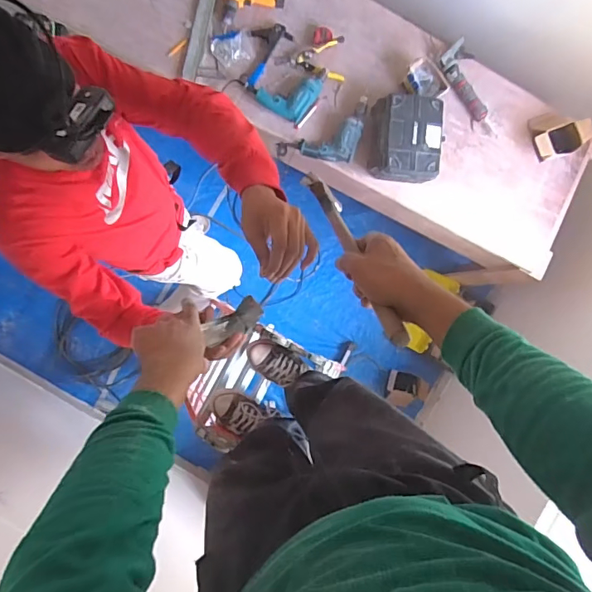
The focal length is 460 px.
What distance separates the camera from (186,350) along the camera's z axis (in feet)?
1.876

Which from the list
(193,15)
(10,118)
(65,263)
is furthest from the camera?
(193,15)

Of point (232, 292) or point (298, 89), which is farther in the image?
point (232, 292)

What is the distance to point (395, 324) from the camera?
0.497 metres

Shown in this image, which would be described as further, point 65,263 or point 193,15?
point 193,15

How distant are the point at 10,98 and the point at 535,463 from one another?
2.156 feet

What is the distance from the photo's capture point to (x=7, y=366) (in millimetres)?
1843

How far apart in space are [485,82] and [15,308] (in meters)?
2.162

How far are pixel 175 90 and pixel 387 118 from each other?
2.950 ft

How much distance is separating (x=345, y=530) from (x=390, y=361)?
1944mm

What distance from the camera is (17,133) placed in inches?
21.29

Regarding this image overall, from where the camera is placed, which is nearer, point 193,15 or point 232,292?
point 193,15

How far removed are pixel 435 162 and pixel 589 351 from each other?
30.95 inches

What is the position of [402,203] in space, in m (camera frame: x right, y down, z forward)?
(0.381, -0.331, 1.660)

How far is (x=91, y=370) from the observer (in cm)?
205.1

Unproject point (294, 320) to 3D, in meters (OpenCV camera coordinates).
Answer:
(-0.006, 0.118, 2.246)

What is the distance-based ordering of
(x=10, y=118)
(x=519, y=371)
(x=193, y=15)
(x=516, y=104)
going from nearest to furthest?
1. (x=519, y=371)
2. (x=10, y=118)
3. (x=193, y=15)
4. (x=516, y=104)

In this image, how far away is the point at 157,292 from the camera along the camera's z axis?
208.6 centimetres

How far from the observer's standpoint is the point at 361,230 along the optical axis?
2.248 m

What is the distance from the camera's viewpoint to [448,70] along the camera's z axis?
1588 millimetres

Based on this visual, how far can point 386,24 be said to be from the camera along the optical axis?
62.76 inches

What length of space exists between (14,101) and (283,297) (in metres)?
1.728

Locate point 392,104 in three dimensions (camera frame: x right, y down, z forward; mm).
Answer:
(306, -605, 1467)
